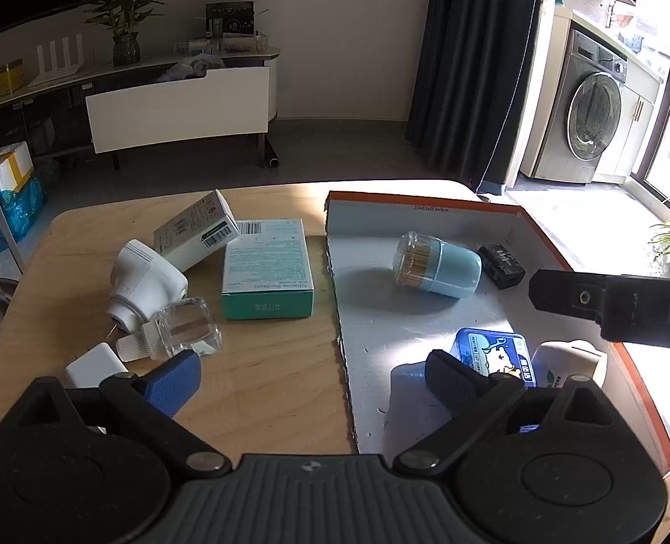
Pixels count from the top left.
What distance is the small white adapter @ (95,366) from the camera at? In cm, please. No need to be exact.
19
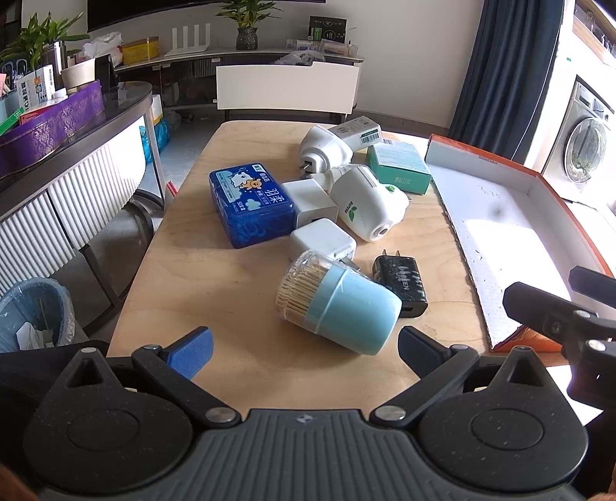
What distance is the white charger @ (323,240) from the camera at? In cm, please. No need to be exact.
18
